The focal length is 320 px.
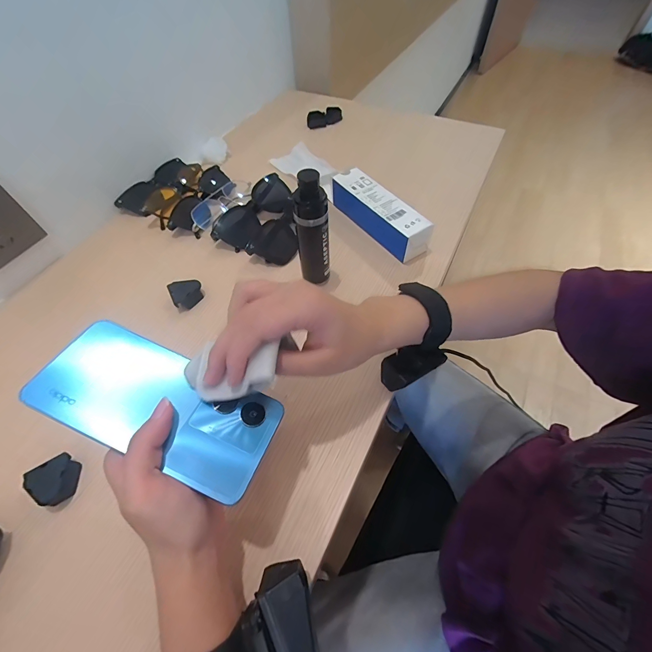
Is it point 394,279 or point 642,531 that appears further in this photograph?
point 394,279

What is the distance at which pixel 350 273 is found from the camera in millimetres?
426

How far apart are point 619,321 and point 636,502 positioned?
14.4 cm

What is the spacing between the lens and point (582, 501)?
257 millimetres

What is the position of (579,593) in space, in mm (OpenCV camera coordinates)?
(173, 183, 220)

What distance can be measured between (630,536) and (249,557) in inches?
10.61

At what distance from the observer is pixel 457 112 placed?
2.302 meters

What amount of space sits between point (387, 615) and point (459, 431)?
0.945ft

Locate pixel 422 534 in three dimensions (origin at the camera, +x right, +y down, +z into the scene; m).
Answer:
(0.166, 0.360, 0.554)

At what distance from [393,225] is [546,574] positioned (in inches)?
14.54

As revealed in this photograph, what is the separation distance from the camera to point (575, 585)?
22.6 centimetres

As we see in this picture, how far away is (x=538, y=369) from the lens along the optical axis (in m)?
1.093

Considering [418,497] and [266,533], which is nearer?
[266,533]

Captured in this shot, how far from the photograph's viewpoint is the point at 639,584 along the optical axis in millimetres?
192

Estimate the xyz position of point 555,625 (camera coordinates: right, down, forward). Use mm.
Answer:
(158, 206, 221)

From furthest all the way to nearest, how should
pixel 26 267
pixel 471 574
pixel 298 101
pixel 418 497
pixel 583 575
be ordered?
pixel 298 101 > pixel 418 497 > pixel 26 267 > pixel 471 574 > pixel 583 575

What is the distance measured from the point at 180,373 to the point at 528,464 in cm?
44.8

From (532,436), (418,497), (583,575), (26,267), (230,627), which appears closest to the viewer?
(230,627)

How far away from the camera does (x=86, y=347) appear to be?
0.237 meters

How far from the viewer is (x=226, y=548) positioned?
263 mm

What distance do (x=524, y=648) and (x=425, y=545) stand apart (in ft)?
1.071

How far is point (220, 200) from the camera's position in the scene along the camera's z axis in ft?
1.605
